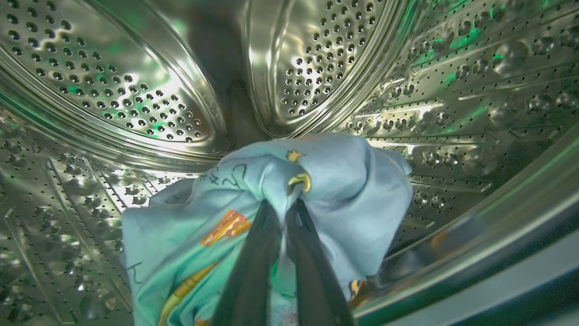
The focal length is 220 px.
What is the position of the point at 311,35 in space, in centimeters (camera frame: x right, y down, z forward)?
(3.2, -16.1, 28.9)

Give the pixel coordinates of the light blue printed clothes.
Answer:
(353, 185)

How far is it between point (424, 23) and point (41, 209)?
45.9cm

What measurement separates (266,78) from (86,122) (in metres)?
0.250

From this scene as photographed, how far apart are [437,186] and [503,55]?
0.133 metres

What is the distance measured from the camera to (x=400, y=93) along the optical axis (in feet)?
0.927

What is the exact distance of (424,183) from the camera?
0.230 meters

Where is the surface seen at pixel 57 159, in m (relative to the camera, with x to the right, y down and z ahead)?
(-0.269, 0.001, 0.250)

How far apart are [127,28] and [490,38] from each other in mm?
377

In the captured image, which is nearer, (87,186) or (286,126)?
(87,186)

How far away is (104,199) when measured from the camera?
10.12 inches

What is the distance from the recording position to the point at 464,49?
0.218 m

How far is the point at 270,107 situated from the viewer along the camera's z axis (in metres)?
0.339

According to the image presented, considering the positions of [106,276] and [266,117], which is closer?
[106,276]

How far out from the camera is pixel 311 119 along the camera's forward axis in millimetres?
363

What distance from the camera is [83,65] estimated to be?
261mm

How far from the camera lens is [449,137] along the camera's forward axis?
222 mm
